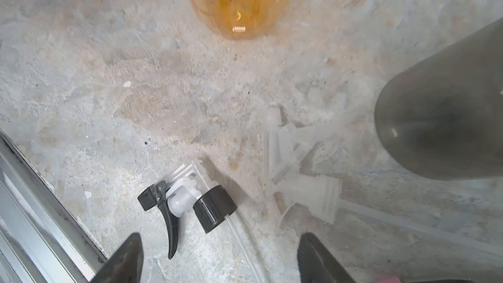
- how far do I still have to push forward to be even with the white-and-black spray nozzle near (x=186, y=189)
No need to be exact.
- 88mm
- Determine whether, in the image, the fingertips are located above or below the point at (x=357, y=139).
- below
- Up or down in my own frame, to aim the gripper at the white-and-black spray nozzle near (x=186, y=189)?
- down
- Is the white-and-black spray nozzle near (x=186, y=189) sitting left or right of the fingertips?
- left
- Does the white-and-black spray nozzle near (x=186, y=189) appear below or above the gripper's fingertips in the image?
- above
